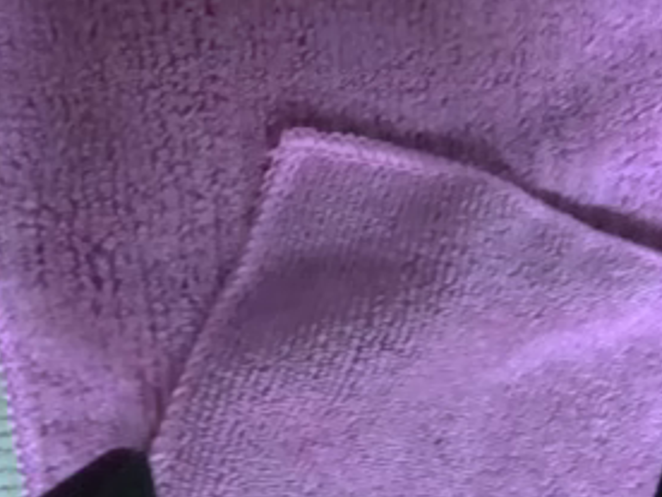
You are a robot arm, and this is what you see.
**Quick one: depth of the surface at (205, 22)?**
15.1 cm

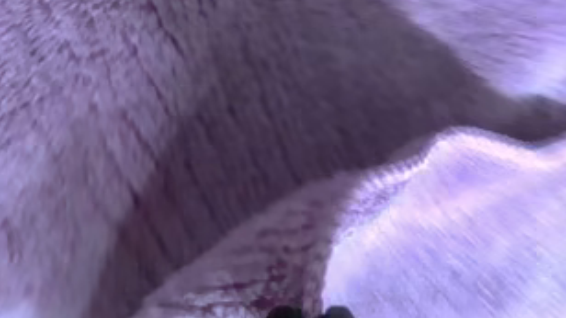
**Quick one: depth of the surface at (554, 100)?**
16.1 cm

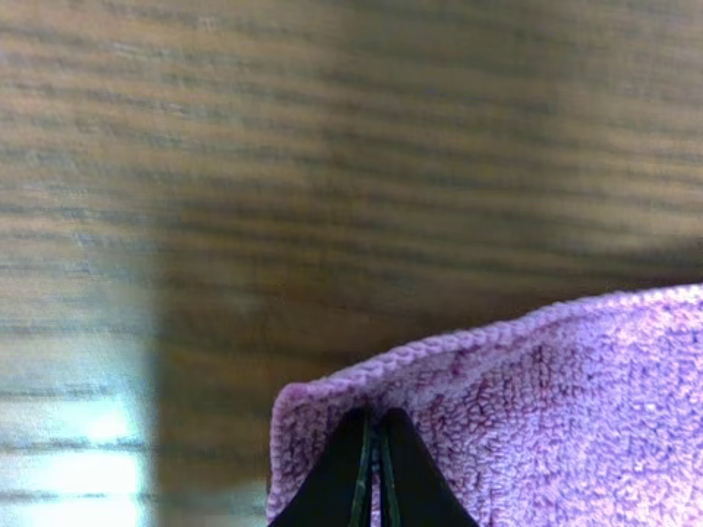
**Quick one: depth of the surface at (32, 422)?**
9.0 cm

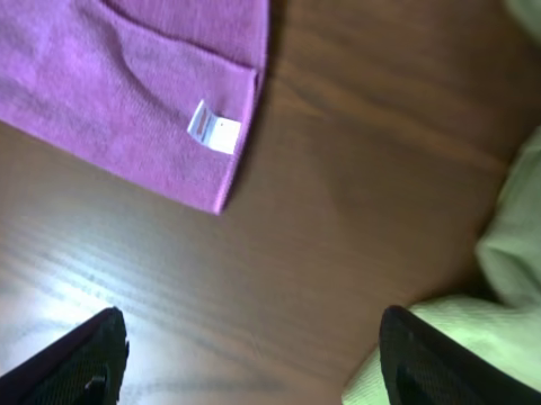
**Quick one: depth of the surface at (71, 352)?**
6.6 cm

